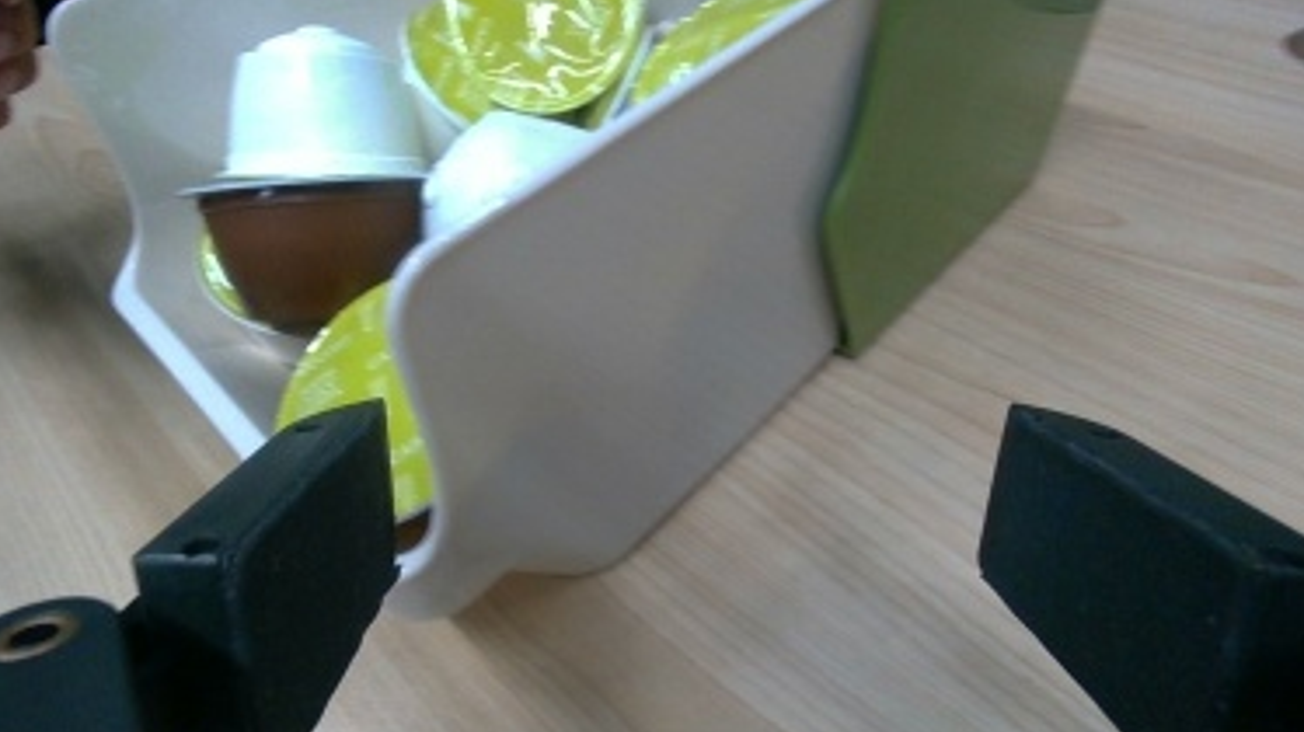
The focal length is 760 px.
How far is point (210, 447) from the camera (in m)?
0.226
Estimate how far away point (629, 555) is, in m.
0.190
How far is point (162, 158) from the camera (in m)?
0.183
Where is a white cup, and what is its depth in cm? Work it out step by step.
Position in the image: (322, 113)
Opposite edges: (231, 101), (409, 101)
Size in the image = 409 − 231 = 178 px
Real size ≈ 4.0 cm
Distance = focal length × real size / size in the image = 760 × 4.0 / 178 = 17.1 cm
